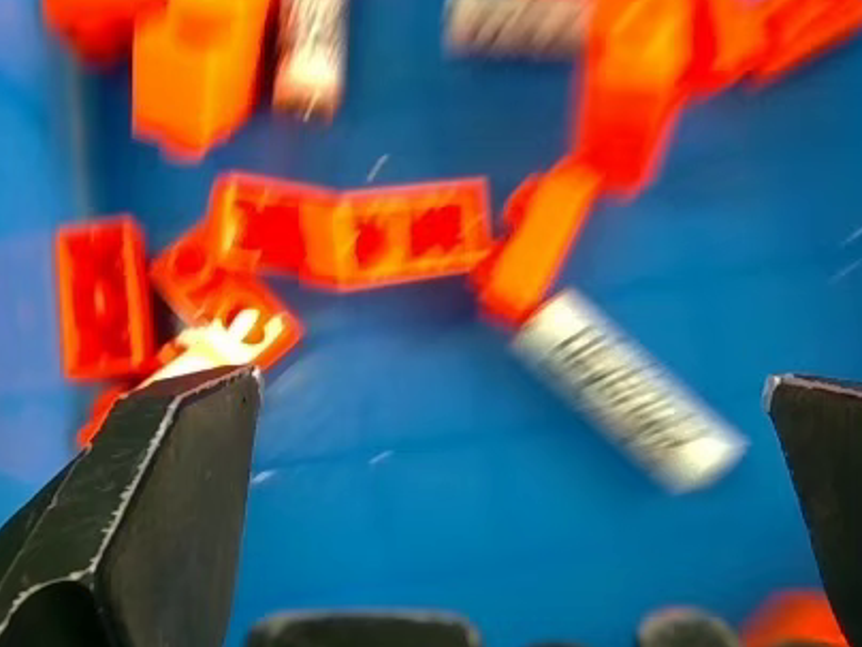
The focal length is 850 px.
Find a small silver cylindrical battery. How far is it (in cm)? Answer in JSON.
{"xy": [310, 69], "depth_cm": 17.3}
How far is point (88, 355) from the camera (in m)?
0.160
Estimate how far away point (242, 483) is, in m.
0.100
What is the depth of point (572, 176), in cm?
16.9
